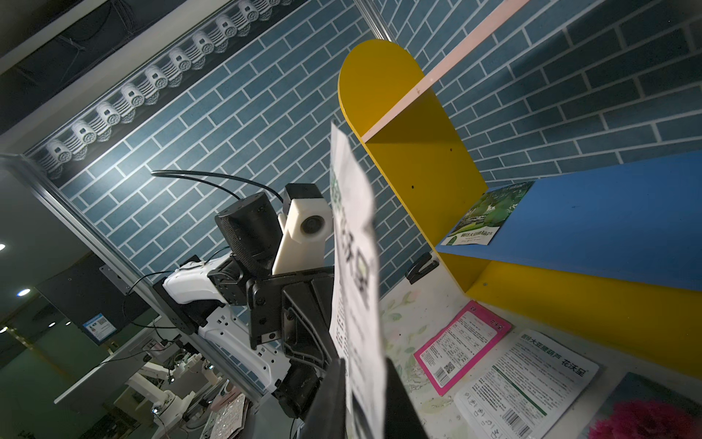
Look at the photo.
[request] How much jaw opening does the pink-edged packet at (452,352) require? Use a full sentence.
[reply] Edge to edge, the pink-edged packet at (452,352) spans 93 millimeters.
